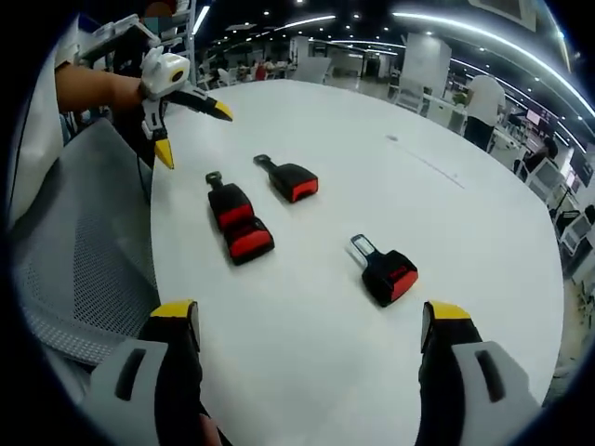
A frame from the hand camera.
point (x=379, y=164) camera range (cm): 42
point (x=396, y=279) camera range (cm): 18
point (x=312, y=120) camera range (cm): 55
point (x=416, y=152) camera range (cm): 50
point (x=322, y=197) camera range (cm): 32
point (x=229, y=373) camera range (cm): 13
